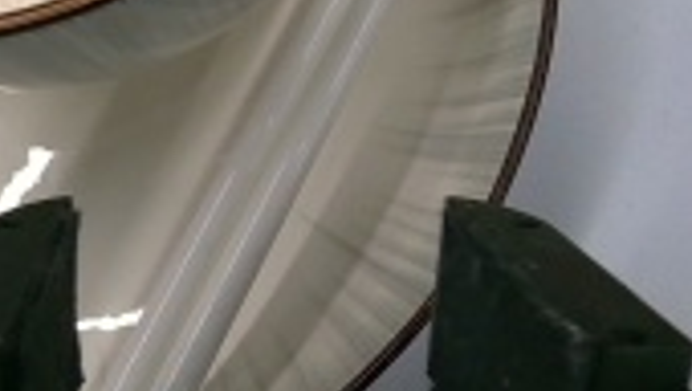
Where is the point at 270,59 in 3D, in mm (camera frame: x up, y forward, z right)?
(24, 162, -14)

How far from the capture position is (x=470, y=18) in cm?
15.0

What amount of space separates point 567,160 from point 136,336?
81 millimetres

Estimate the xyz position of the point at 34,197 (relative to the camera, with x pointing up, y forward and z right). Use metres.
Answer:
(0.000, 0.164, -0.060)

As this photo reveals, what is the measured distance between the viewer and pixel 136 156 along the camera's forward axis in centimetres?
16.4

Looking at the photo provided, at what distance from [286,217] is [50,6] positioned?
0.231 ft

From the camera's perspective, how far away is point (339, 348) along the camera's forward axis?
0.450 feet

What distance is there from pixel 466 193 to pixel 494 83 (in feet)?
0.058

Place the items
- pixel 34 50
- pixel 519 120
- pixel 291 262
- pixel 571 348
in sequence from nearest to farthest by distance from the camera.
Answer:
1. pixel 571 348
2. pixel 34 50
3. pixel 519 120
4. pixel 291 262

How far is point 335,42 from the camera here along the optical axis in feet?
0.511

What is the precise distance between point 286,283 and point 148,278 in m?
0.026

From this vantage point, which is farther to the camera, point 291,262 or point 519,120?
point 291,262

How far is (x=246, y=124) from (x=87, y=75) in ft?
0.139

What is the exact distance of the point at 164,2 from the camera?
10.4 cm

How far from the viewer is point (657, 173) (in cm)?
16.2

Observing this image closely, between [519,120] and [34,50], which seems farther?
[519,120]

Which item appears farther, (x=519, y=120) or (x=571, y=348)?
(x=519, y=120)

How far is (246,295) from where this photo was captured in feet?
0.510

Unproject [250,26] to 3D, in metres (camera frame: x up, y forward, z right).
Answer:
(0.031, 0.166, -0.018)

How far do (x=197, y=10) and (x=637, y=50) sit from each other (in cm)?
8.6

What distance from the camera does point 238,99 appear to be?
164mm

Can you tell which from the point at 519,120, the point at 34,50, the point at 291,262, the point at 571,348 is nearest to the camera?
the point at 571,348

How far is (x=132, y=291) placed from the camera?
0.521ft
